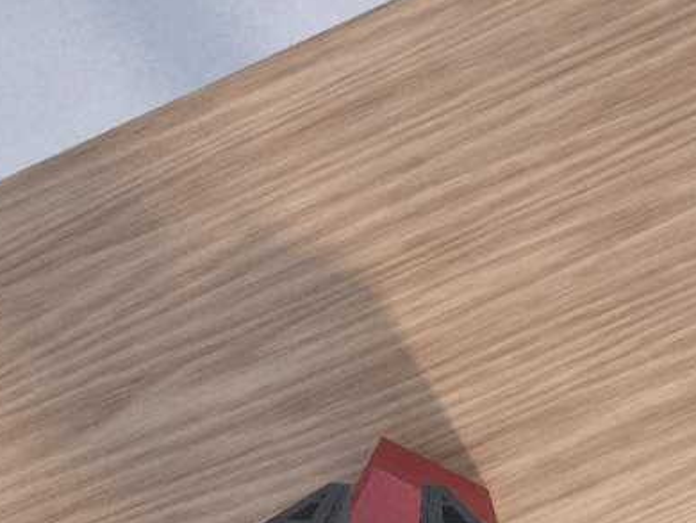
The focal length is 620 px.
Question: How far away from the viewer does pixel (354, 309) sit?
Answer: 24.5 cm.

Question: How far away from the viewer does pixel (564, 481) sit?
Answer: 23.2 cm.

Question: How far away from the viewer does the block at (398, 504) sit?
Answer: 20.0 cm.

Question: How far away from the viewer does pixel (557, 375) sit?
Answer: 23.4 cm.

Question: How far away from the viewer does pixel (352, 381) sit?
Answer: 24.5 cm.

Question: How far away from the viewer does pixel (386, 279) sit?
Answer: 24.4 cm.

